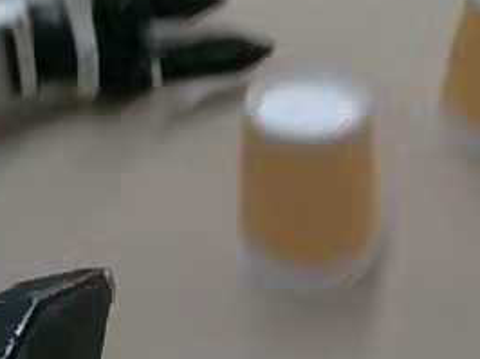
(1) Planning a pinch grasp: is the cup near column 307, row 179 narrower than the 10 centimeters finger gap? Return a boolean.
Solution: true
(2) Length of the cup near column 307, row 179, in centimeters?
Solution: about 10.4 centimeters
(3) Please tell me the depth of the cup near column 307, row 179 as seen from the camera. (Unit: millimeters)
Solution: about 316 millimeters
